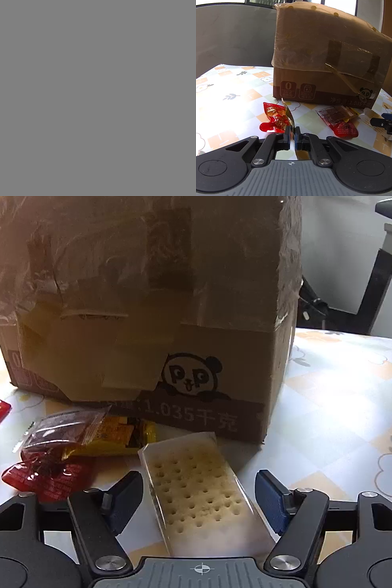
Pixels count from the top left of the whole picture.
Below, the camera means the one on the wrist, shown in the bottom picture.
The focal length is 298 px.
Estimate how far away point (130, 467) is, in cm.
20.1
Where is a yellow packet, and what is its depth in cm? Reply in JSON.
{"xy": [117, 435], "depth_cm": 20.8}
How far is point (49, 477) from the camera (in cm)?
18.1
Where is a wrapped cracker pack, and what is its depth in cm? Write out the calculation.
Pixel: (201, 487)
Endpoints: (157, 515), (243, 490)
Size in the image = sqrt((243 - 157)**2 + (515 - 490)**2) = 90 px
Real size ~ 4.1 cm
Distance from the camera = focal length * real size / size in the image = 298 * 4.1 / 90 = 13.6 cm
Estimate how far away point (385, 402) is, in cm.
25.2
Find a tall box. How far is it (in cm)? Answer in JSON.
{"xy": [141, 280], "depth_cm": 17.1}
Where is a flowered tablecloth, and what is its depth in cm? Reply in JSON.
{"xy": [391, 415], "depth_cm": 23.4}
